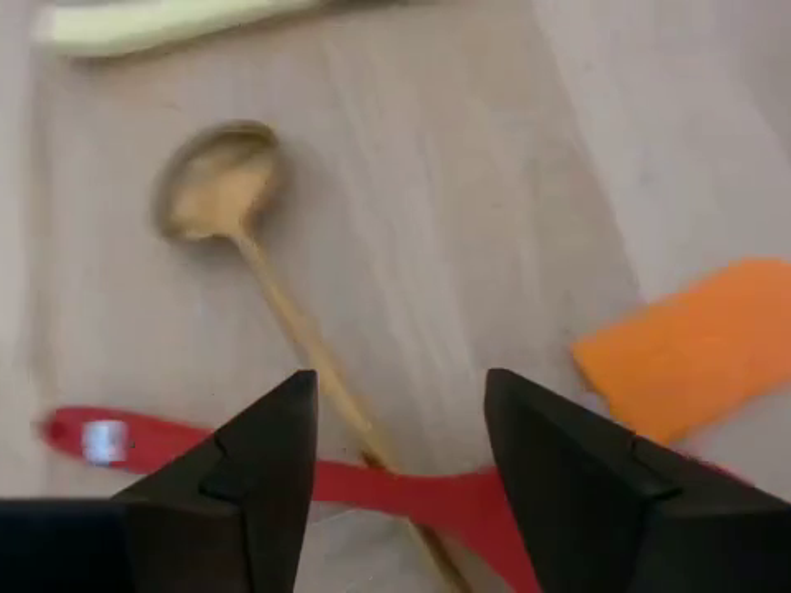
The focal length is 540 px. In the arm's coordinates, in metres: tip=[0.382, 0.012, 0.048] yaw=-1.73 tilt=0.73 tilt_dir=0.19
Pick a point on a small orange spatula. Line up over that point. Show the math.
Small orange spatula: pixel (712, 345)
Spot straight below the gripper: (433, 417)
Error right in the image: about 0.072 m
Error up in the image: about 0.017 m
Image right, in the arm's axes = (cos(yaw), sin(yaw)) = (cos(-1.73), sin(-1.73)) = (-0.159, -0.987)
Image up, in the arm's axes = (-sin(yaw), cos(yaw)) = (0.987, -0.159)
Move = error right * image right + error up * image up = 0.072 * (-0.159, -0.987) + 0.017 * (0.987, -0.159) = (0.005, -0.074) m
New position = tip + move = (0.382, 0.012) + (0.005, -0.074) = (0.387, -0.062) m
Length of the move = sqrt(0.005^2 + (-0.074)^2) = 0.074 m
Lined up before moving (within 0.02 m)? 0.074 >= 0.02, so no
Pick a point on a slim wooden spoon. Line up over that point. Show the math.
Slim wooden spoon: pixel (251, 242)
Spot straight below the gripper: (433, 417)
Error right in the image: about -0.051 m
Error up in the image: about 0.053 m
Image right, in the arm's axes = (cos(yaw), sin(yaw)) = (cos(-1.73), sin(-1.73)) = (-0.159, -0.987)
Image up, in the arm's axes = (-sin(yaw), cos(yaw)) = (0.987, -0.159)
Move = error right * image right + error up * image up = -0.051 * (-0.159, -0.987) + 0.053 * (0.987, -0.159) = (0.060, 0.042) m
New position = tip + move = (0.382, 0.012) + (0.060, 0.042) = (0.442, 0.054) m
Length of the move = sqrt(0.060^2 + 0.042^2) = 0.073 m
Lined up before moving (within 0.02 m)? 0.073 >= 0.02, so no
